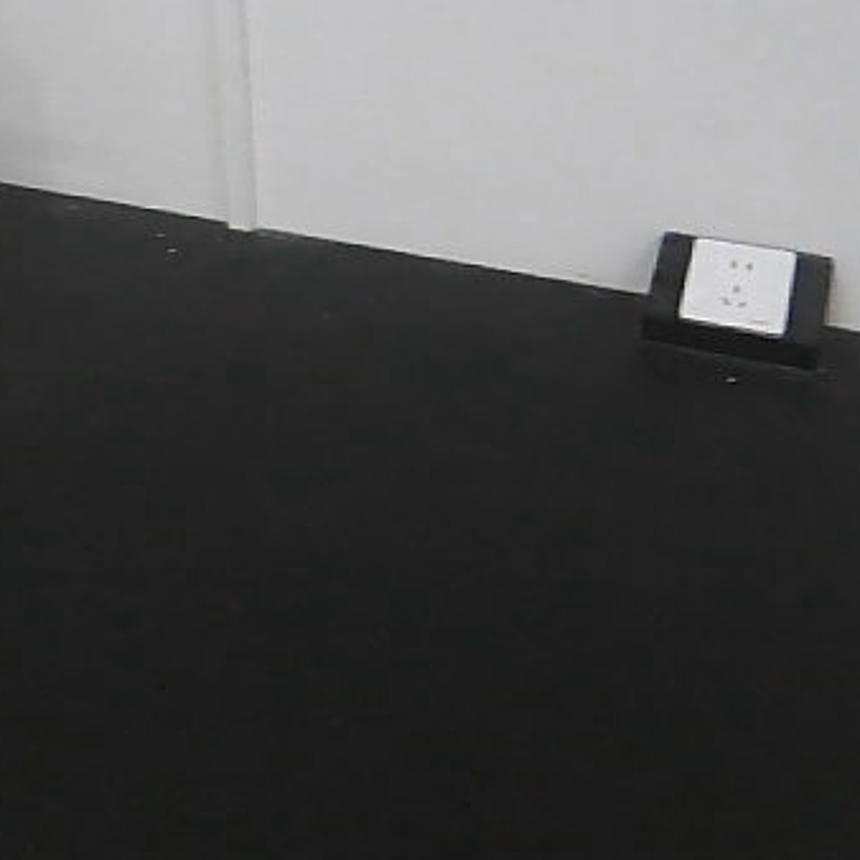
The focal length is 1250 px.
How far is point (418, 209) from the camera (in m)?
1.230
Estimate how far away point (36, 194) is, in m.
1.385
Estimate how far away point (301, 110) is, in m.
1.234
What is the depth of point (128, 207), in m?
1.344
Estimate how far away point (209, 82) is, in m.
1.247
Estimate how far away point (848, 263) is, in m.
1.101
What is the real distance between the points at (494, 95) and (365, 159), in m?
0.154
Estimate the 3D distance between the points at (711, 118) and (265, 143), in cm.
44.0
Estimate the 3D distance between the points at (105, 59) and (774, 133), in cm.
66.6
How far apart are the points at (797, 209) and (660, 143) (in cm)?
13.2
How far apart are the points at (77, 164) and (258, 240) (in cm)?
22.7
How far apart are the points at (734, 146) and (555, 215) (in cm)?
17.5
